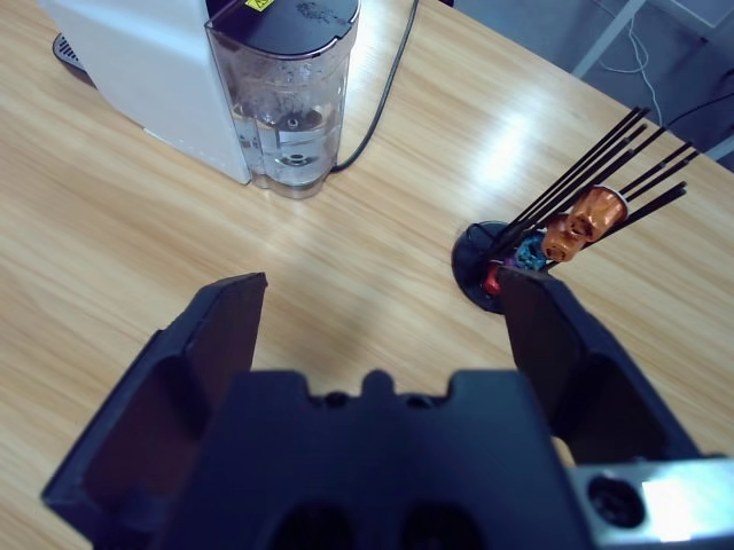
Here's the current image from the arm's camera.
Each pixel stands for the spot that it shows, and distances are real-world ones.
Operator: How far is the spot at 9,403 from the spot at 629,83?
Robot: 248.6 cm
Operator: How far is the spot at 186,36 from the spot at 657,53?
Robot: 268.7 cm
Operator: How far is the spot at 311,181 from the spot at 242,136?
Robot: 7.6 cm
